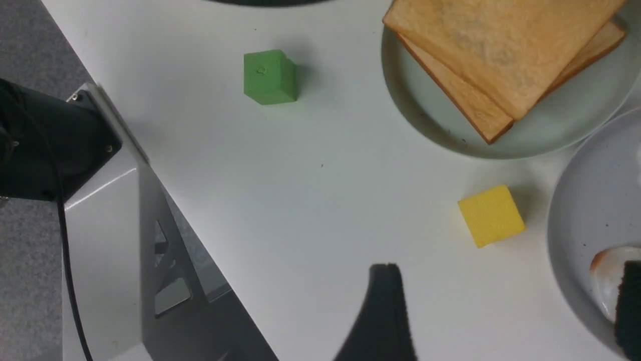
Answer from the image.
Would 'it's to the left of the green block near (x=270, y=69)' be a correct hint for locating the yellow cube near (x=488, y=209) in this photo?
no
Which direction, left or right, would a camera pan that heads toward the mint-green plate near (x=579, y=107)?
right
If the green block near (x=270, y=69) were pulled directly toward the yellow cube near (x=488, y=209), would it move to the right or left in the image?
right
